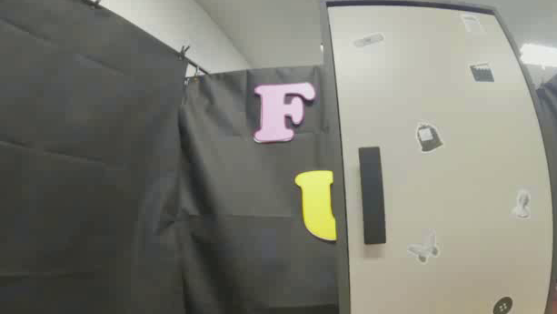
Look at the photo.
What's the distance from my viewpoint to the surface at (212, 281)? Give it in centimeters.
About 114.5 centimeters
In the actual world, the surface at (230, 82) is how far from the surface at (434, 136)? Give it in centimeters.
About 148.5 centimeters
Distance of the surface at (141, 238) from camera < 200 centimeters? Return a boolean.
True
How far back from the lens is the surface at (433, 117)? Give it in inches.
About 19.4 inches
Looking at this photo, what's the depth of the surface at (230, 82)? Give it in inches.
About 69.1 inches
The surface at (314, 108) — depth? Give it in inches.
About 63.2 inches
